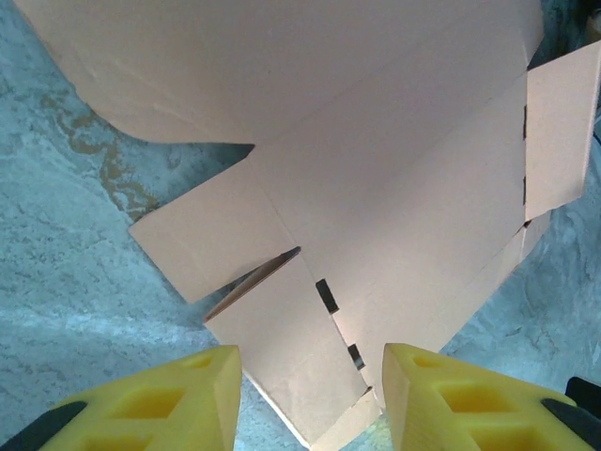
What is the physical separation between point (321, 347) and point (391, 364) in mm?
86

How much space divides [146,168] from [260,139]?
40mm

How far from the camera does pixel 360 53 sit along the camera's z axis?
141 mm

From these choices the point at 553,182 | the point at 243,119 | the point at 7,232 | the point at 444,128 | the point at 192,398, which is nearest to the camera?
the point at 192,398

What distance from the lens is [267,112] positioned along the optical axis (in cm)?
13.0

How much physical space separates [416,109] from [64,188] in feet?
0.441

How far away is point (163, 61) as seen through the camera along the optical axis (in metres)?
0.111

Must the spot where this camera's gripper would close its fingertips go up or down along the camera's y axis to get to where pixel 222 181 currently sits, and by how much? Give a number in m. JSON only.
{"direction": "up", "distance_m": 0.050}

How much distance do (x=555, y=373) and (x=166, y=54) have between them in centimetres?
45.2

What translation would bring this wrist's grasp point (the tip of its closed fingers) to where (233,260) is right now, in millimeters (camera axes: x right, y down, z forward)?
(-27, -23, 40)

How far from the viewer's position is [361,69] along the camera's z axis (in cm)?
14.3

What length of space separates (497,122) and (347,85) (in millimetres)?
91

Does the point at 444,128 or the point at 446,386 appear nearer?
the point at 446,386

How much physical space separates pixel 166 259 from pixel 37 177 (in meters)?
0.044

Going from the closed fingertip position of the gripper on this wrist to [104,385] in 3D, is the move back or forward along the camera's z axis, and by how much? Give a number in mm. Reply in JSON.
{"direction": "back", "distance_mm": 23}

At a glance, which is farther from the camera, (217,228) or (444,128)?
(444,128)

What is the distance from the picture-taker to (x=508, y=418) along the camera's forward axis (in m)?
0.057

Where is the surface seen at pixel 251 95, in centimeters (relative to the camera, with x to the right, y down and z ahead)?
(-1.9, -4.5, 12.7)

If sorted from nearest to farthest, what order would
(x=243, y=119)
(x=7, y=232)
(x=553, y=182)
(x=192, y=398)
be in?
1. (x=192, y=398)
2. (x=7, y=232)
3. (x=243, y=119)
4. (x=553, y=182)

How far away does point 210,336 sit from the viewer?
146mm

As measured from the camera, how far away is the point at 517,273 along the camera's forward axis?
271 millimetres

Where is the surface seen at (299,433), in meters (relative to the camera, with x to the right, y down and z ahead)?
(-0.003, 0.096, 0.170)

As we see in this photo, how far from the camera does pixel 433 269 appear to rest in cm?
20.3

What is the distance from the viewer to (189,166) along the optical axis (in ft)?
0.405

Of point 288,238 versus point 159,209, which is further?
point 288,238

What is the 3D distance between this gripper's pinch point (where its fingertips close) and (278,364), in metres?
0.064

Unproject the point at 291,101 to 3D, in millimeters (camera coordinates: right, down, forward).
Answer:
(-5, -45, 133)
